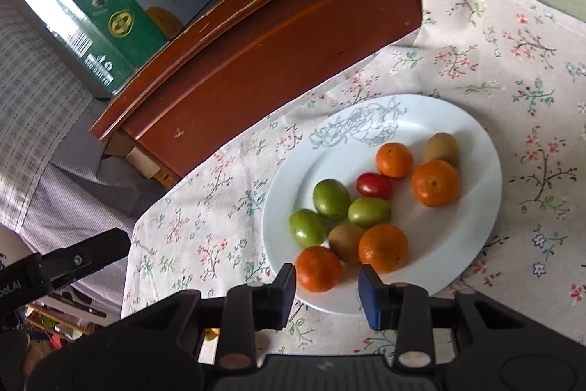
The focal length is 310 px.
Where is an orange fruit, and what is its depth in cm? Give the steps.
Pixel: (384, 244)
Edges: (358, 248), (408, 248)
Span in the image = 408 − 358 = 50 px
Actual span ≈ 3.2 cm
Distance = focal length × actual span / span in the image = 310 × 3.2 / 50 = 19.8 cm
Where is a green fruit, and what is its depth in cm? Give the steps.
Pixel: (368, 213)
Edges: (348, 212), (390, 212)
Span in the image = 390 − 348 = 42 px
Actual span ≈ 3.0 cm
Distance = focal length × actual span / span in the image = 310 × 3.0 / 42 = 22.1 cm
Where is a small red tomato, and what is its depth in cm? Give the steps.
Pixel: (372, 185)
Edges: (356, 182), (393, 187)
Span in the image = √((393 − 356)² + (187 − 182)²) = 37 px
Actual span ≈ 2.9 cm
Distance = focal length × actual span / span in the image = 310 × 2.9 / 37 = 24.3 cm
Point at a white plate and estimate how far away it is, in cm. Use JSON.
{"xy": [445, 237], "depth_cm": 19.0}
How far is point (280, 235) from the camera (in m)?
0.257
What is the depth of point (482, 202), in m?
0.185
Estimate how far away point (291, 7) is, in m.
0.272
